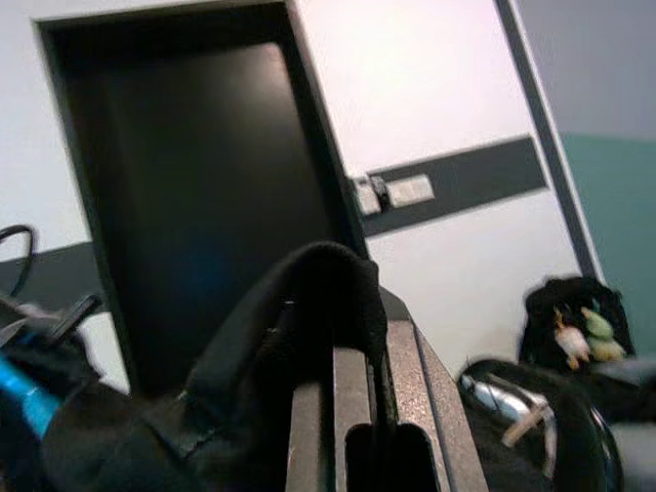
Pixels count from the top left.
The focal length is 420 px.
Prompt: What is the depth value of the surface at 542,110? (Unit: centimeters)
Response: 145.9 centimeters.

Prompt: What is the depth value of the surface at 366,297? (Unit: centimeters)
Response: 7.8 centimeters.

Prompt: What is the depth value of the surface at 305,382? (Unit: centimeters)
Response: 7.3 centimeters.

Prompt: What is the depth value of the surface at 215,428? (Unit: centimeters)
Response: 8.0 centimeters.

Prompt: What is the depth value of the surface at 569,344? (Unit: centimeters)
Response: 112.9 centimeters.

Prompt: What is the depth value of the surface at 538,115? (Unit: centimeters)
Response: 145.7 centimeters.

